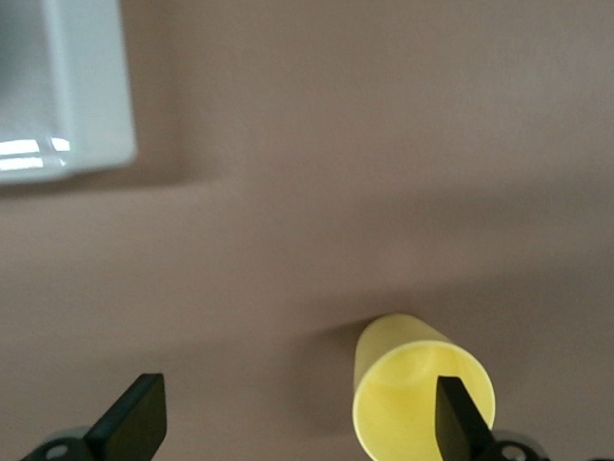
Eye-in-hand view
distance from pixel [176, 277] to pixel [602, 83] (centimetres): 31.3
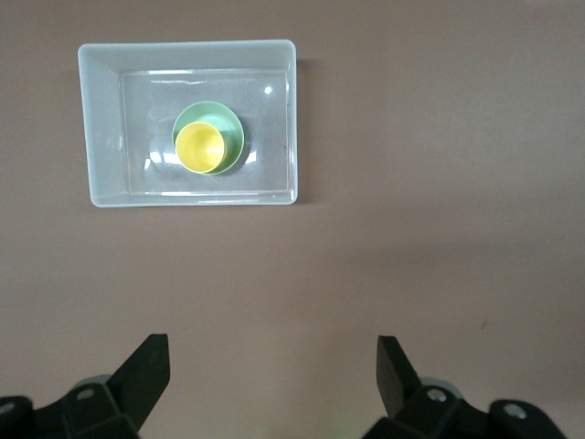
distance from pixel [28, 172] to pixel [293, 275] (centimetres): 51.6
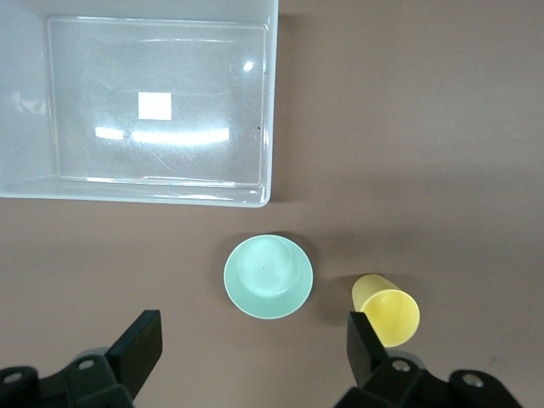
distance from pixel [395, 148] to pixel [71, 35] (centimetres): 46.0
